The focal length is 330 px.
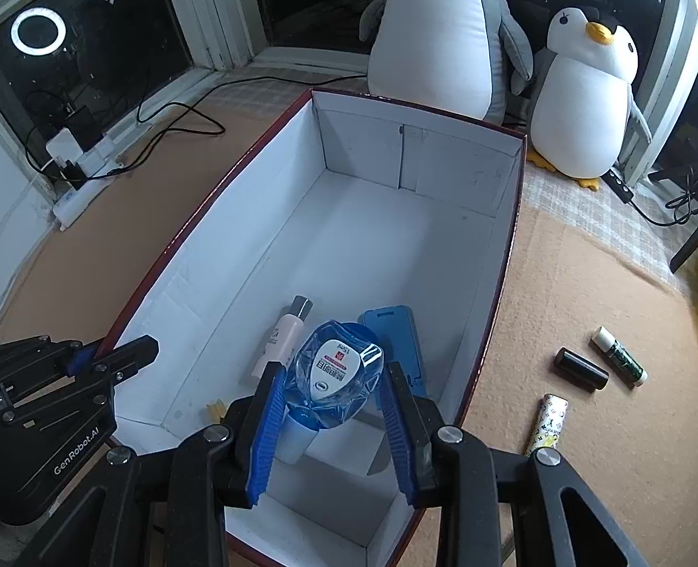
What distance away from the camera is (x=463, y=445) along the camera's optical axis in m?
0.072

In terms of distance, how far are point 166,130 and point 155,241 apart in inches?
9.46

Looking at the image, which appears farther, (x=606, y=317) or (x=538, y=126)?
(x=538, y=126)

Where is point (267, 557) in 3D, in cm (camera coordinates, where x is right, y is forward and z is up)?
(-3.2, 10.2, -11.6)

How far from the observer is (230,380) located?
23.9 centimetres

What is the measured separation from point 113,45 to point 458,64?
53.7 cm

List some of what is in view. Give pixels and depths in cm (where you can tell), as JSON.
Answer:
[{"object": "yellow beak", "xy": [599, 34]}, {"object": "large white-and-grey plush penguin", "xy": [444, 20], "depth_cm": 24.7}]

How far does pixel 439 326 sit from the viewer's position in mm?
251

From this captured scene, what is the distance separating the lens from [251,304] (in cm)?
27.0

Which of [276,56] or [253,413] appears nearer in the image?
[253,413]

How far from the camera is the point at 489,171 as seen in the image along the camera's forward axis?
0.843ft

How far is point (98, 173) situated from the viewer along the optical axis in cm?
36.3

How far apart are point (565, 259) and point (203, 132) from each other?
0.480 m

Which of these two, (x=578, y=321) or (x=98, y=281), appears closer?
(x=578, y=321)

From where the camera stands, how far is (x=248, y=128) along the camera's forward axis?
0.402 m

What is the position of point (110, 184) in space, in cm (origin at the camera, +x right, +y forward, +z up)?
(-35.0, 38.3, 14.8)

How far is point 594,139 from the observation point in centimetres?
26.1

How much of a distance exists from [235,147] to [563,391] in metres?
0.442
